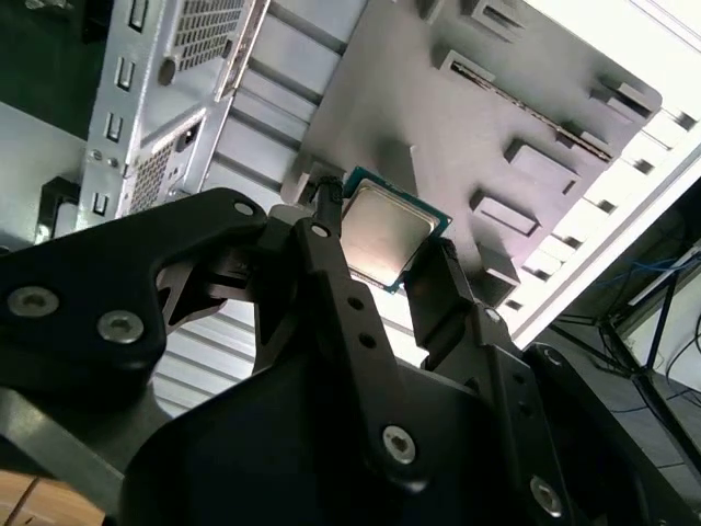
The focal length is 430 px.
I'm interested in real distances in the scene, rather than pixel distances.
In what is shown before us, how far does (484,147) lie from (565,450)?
27.1 centimetres

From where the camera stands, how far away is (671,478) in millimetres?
1934

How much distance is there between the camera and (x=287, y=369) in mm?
75

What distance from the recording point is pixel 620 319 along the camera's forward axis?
1.34m

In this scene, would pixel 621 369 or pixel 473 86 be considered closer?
pixel 473 86

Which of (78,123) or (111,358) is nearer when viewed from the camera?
(111,358)

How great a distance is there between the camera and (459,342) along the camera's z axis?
0.12 m

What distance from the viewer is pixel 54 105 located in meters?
0.28

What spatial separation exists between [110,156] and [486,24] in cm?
23.1

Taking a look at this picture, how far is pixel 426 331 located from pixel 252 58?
0.26 metres

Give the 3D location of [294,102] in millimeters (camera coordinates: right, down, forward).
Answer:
(-42, -119, 327)

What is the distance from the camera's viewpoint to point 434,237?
0.15 m

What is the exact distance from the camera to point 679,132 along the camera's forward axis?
32.3cm

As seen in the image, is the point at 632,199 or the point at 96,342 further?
the point at 632,199

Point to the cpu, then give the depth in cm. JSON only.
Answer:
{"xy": [386, 229], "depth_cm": 15.1}

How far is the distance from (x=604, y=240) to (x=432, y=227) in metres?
0.30

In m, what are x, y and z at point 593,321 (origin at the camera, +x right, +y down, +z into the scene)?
(0.749, 0.188, 1.323)

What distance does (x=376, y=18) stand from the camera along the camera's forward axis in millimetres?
289
